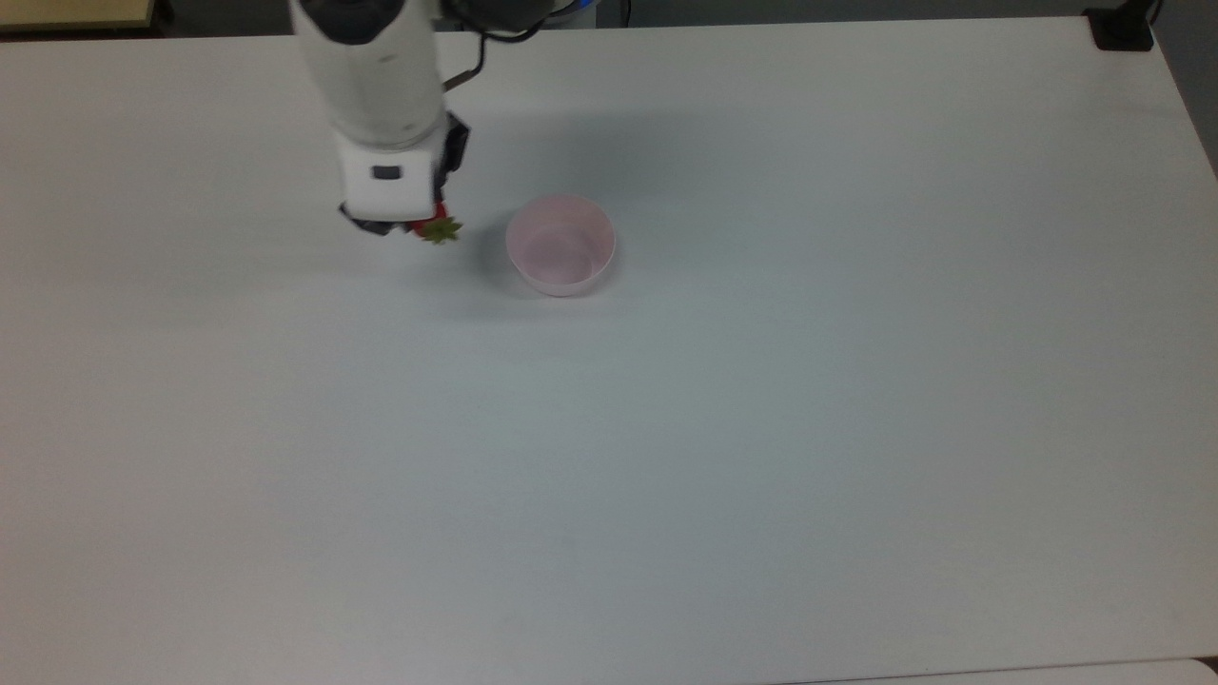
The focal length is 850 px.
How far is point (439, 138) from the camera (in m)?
0.64
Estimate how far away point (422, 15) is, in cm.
51.7
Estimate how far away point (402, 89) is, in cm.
54.6
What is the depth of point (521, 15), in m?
0.58
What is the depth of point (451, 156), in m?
0.79
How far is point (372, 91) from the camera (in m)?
0.54
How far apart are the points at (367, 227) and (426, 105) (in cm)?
18.7
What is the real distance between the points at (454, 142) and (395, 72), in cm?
24.2
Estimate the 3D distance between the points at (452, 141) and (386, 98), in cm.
22.2
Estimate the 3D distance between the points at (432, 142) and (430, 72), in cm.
7.4
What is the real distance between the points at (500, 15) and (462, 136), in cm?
18.9
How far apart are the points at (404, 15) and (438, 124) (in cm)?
12.8
